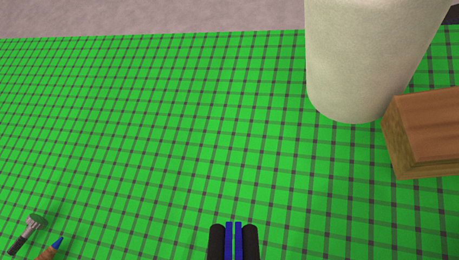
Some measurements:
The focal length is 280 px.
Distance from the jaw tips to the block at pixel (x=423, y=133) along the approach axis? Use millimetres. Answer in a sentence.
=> Looking down the gripper's axis, the fingertips are behind the block at pixel (x=423, y=133) by 24mm.
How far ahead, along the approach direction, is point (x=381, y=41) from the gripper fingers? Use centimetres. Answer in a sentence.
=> Along the tool axis, point (x=381, y=41) sits beyond the tool tip by 2.6cm.
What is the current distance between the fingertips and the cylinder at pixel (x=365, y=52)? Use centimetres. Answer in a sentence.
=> Measured from the fingertips, the cylinder at pixel (x=365, y=52) is 8.1cm away.
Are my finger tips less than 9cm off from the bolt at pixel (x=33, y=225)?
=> no
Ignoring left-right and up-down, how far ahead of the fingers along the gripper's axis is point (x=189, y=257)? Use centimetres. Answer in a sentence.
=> The along-axis distance from the fingertips to point (x=189, y=257) works out to 1.9cm.
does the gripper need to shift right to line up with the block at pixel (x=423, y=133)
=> yes
